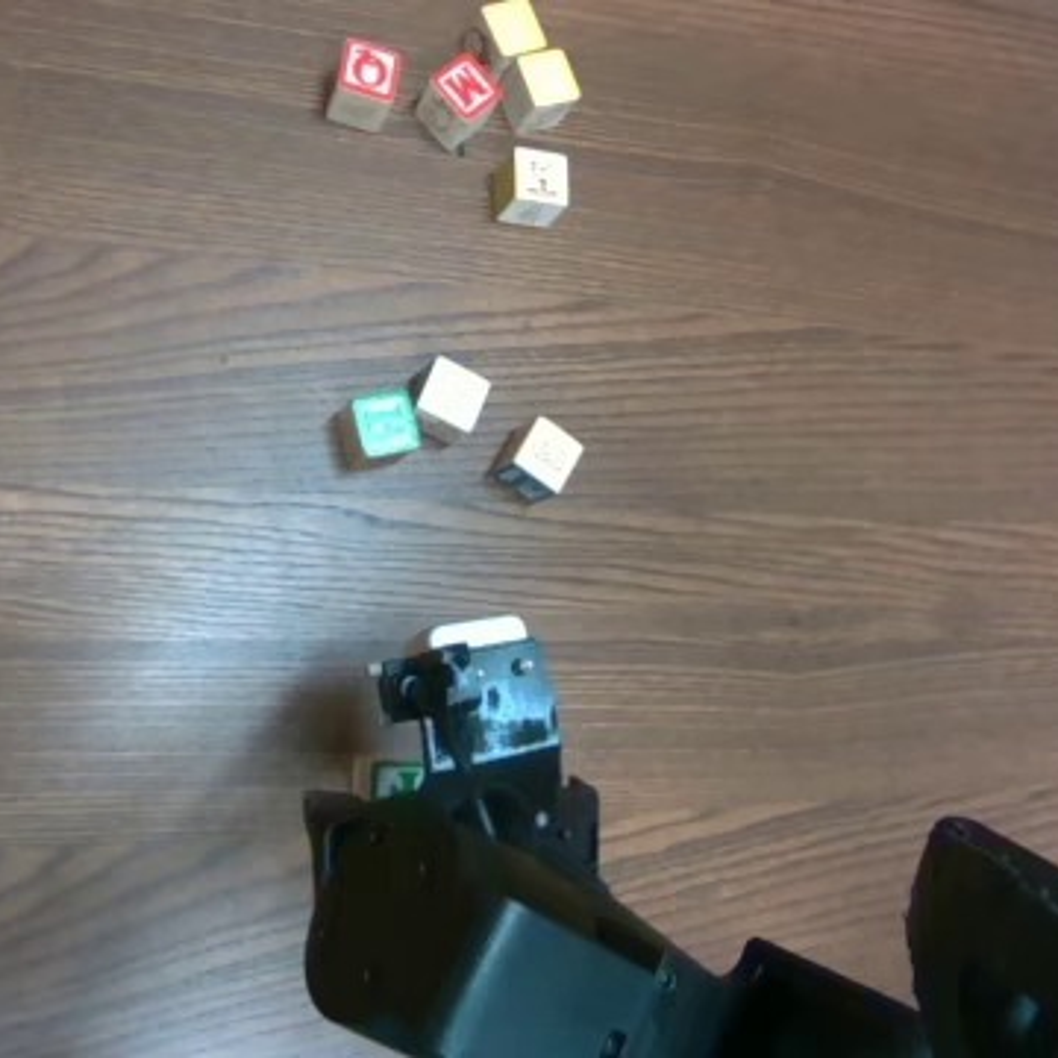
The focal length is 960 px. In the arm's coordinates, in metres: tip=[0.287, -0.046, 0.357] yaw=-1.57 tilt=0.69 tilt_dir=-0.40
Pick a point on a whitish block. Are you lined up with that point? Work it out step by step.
Whitish block: pixel (542, 454)
Going straight down, the gripper lands at: (149, 727)
Error right in the image ≈ 0.185 m
Error up in the image ≈ 0.137 m
Image right, in the arm's axes = (cos(yaw), sin(yaw)) = (cos(-1.57), sin(-1.57)) = (0.001, -1.000)
Image up, in the arm's axes = (-sin(yaw), cos(yaw)) = (1.000, 0.001)
Move = error right × image right + error up × image up = 0.185 × (0.001, -1.000) + 0.137 × (1.000, 0.001) = (0.137, -0.185) m
Goal = tip + move = (0.287, -0.046) + (0.137, -0.185) = (0.424, -0.231) m
Length of the move = √(0.137² + (-0.185)²) = 0.230 m
Lined up (within 0.02 m)? 0.230 ≥ 0.02, so no
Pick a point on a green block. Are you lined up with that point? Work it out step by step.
Green block: pixel (383, 415)
Going straight down, the gripper lands at: (149, 727)
Error right in the image ≈ 0.100 m
Error up in the image ≈ 0.149 m
Image right, in the arm's axes = (cos(yaw), sin(yaw)) = (cos(-1.57), sin(-1.57)) = (0.001, -1.000)
Image up, in the arm's axes = (-sin(yaw), cos(yaw)) = (1.000, 0.001)
Move = error right × image right + error up × image up = 0.100 × (0.001, -1.000) + 0.149 × (1.000, 0.001) = (0.149, -0.100) m
Goal = tip + move = (0.287, -0.046) + (0.149, -0.100) = (0.436, -0.146) m
Length of the move = √(0.149² + (-0.100)²) = 0.179 m
Lined up (within 0.02 m)? 0.179 ≥ 0.02, so no
